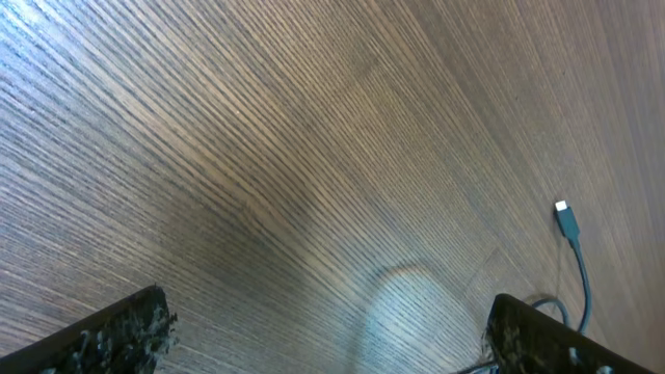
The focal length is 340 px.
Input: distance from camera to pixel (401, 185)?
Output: ~18.9 cm
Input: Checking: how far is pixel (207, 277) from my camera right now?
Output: ~14.5 cm
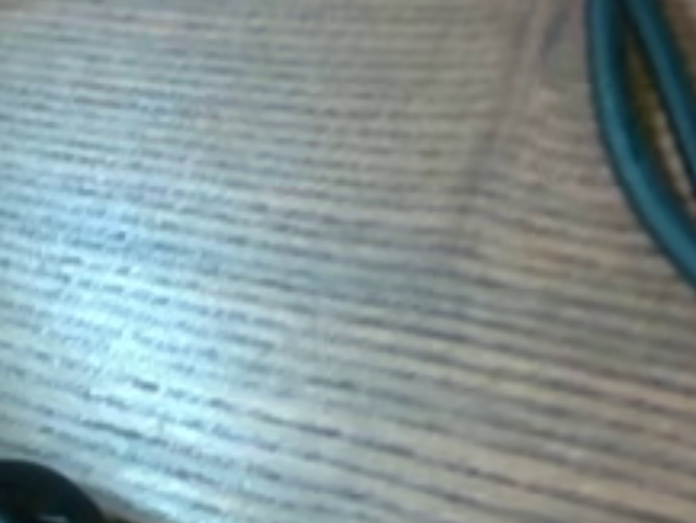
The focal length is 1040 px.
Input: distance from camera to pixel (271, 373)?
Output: ~11.9 cm
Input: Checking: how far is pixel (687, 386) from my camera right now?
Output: ~10.9 cm
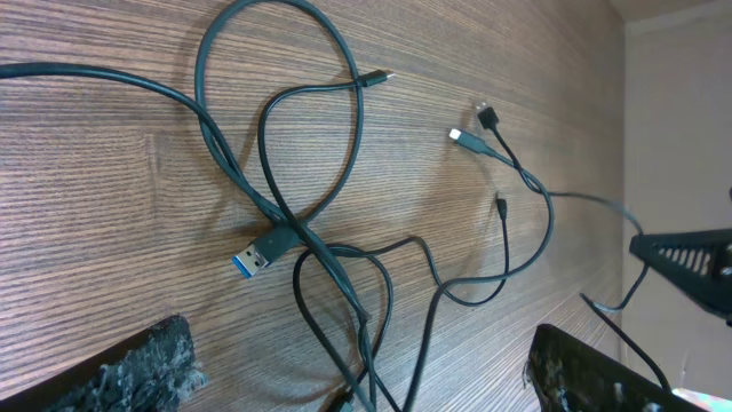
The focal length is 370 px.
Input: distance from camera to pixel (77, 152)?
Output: ~13.8 cm
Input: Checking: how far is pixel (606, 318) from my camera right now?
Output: ~72.1 cm
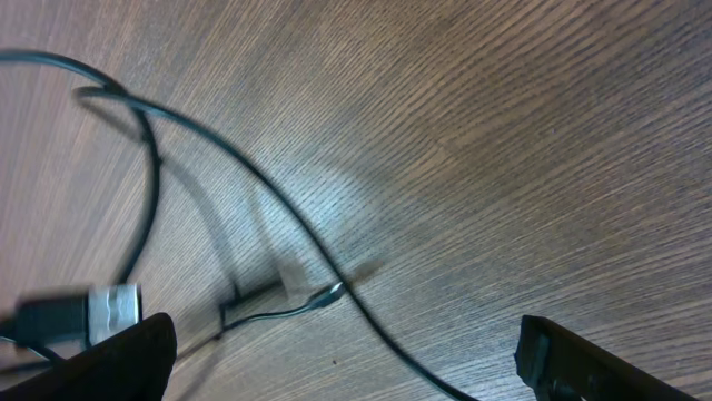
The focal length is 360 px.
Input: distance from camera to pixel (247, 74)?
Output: ~21.0 cm
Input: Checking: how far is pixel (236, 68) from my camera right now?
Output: ~21.3 cm
